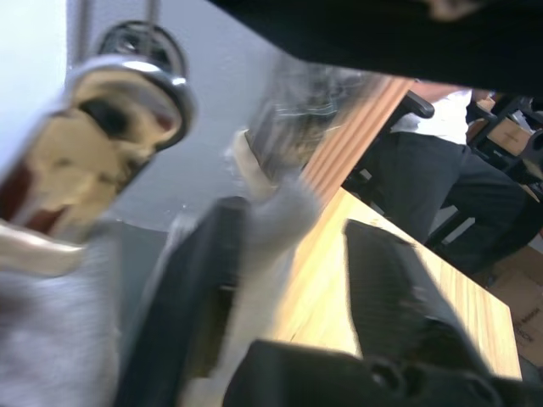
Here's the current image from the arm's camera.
Is point (229, 238) less than 10 centimetres away from where the picture was taken? Format: JSON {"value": true}
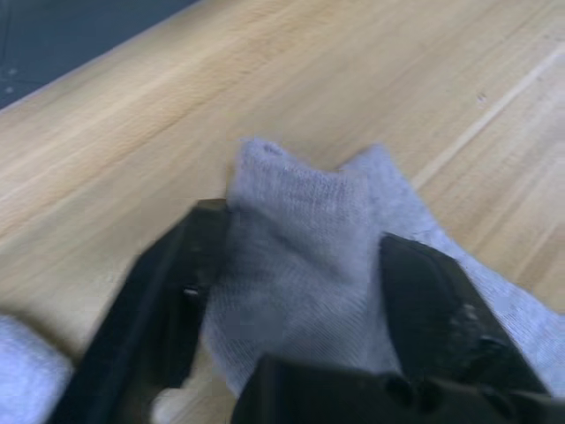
Is point (505, 281) less than 8 centimetres away from where the picture was taken? Format: JSON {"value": false}
